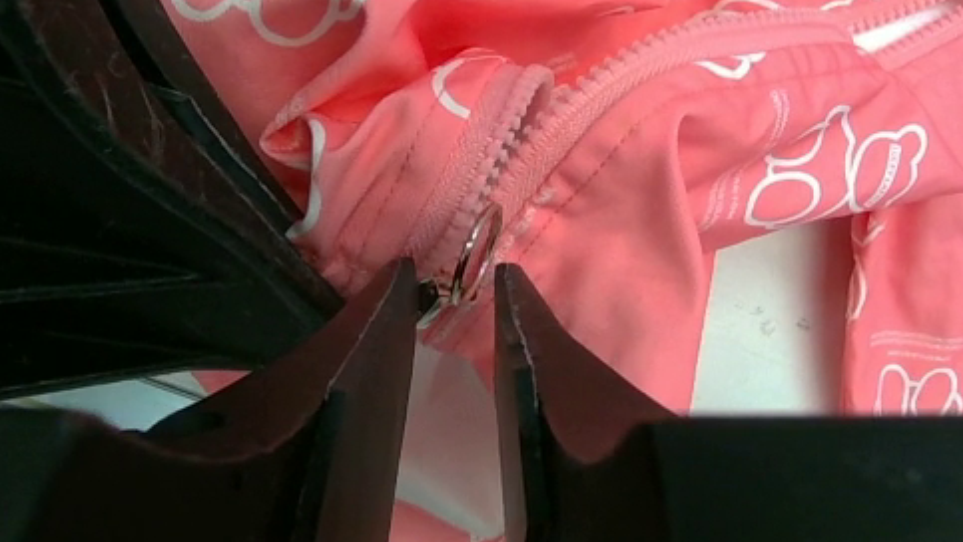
Compute the lateral displacement of the zipper slider from the center of the fingertips. In centimetres, please.
left: 0.3
